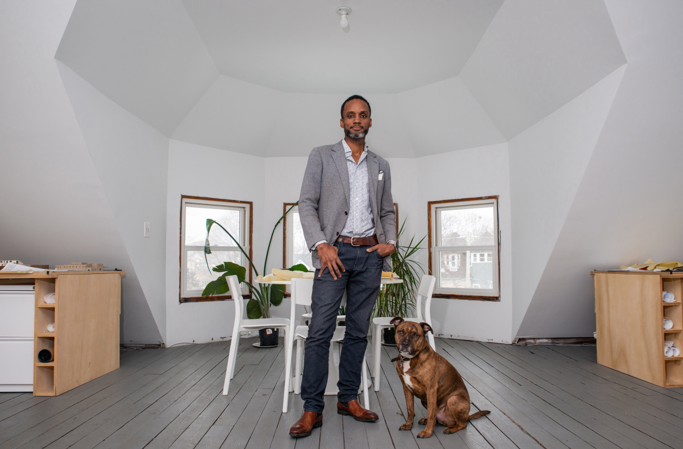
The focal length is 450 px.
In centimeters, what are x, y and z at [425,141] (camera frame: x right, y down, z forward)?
(94, -93, 504)

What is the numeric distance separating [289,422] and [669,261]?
3.64 meters

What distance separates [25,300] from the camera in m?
2.92

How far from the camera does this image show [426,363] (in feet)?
7.08

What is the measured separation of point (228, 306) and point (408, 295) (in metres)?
1.93

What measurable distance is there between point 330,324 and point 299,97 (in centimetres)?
327

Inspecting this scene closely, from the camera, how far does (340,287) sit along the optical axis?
2221 millimetres

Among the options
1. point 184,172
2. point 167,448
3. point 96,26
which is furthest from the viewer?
point 184,172

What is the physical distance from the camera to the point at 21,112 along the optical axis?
9.63ft

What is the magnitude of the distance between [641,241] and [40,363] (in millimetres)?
4617

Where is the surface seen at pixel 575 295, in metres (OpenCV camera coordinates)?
(2.20, 0.67, 4.23)

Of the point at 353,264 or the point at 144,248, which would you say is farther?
the point at 144,248

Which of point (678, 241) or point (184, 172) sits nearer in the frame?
point (678, 241)

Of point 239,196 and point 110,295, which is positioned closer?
point 110,295

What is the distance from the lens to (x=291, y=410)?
2.55 meters

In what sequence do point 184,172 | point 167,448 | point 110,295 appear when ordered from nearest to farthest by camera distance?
point 167,448
point 110,295
point 184,172

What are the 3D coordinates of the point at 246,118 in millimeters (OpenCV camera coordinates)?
(-1014, -1130, 4816)

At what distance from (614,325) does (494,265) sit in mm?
1421

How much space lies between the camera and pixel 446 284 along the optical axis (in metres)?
5.10

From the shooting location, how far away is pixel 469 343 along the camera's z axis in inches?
183

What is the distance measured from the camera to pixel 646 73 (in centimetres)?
279

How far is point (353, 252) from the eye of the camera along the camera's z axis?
221cm

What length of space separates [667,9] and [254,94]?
11.5 ft
